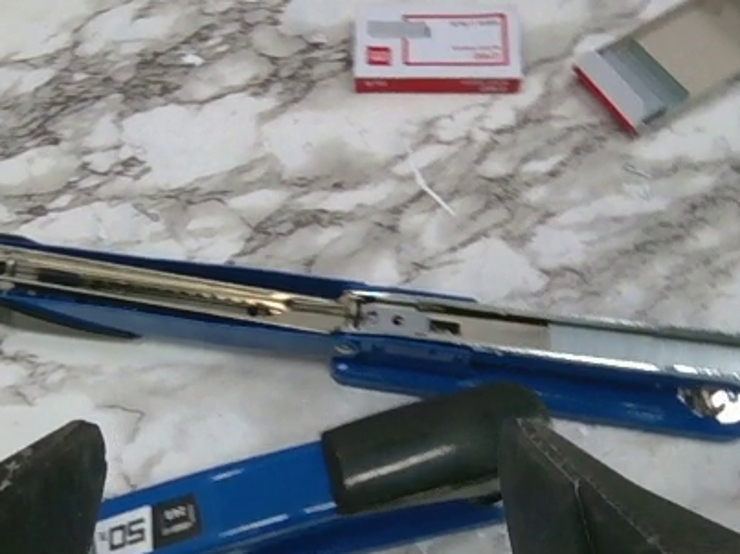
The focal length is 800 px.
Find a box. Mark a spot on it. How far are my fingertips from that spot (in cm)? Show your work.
Where the fingertips would meet: at (304, 438), depth ≈ 14.9 cm
Box: at (430, 48), depth ≈ 32.7 cm
Forward = object depth − fingertip depth = 32.7 − 14.9 = 17.8 cm
Right of the fingertips ≈ 4.3 cm
Down from the fingertips ≈ -13.8 cm
Total distance = √(forward² + right² + down²) = √(17.8² + 4.3² + (-13.8)²) = 22.9 cm
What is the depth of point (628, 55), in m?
0.323
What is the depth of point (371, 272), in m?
0.302
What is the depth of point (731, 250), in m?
0.301
